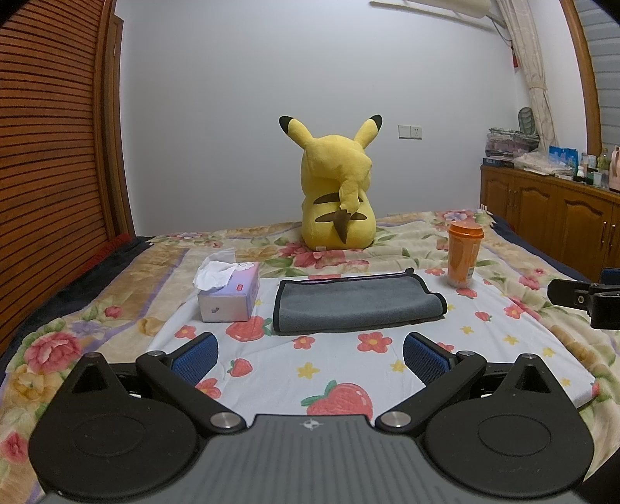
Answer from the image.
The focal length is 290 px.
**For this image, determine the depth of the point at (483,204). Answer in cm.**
Approximately 187.7 cm.

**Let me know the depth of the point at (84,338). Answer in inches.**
The point at (84,338) sits about 15.5 in away.

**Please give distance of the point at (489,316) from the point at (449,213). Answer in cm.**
Best guess: 82.6 cm.

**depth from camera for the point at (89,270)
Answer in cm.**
Depth: 64.1 cm.

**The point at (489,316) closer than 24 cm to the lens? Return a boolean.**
false

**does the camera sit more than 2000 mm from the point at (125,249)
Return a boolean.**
false

